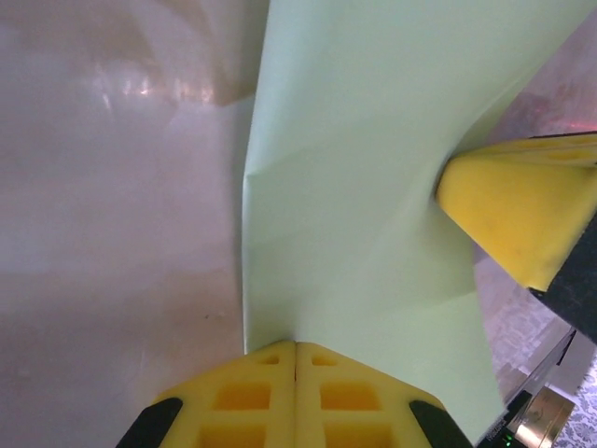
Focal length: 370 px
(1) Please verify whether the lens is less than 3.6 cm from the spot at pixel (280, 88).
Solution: No
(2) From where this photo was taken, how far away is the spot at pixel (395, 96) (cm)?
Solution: Approx. 8.3 cm
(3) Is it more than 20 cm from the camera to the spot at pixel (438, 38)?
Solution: No
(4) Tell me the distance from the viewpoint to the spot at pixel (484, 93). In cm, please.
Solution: Approx. 10.9 cm
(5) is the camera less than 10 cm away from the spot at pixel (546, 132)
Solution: No
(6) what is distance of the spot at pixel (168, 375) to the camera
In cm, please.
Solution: Approx. 7.1 cm
